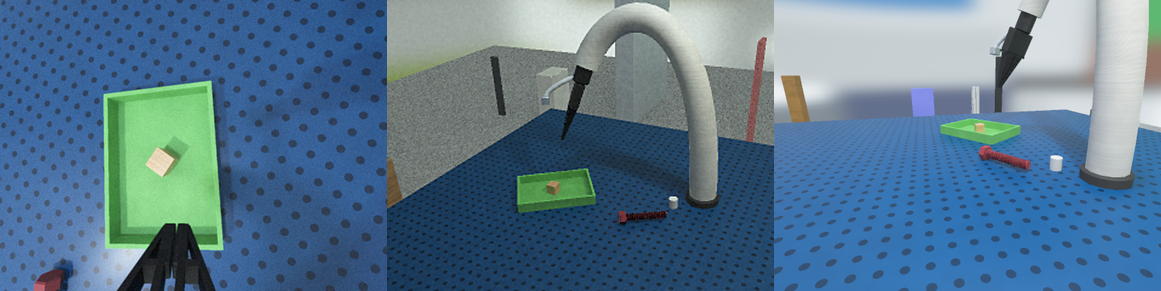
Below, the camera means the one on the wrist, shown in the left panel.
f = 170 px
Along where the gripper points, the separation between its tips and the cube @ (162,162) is 13.1cm.
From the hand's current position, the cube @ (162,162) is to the left.
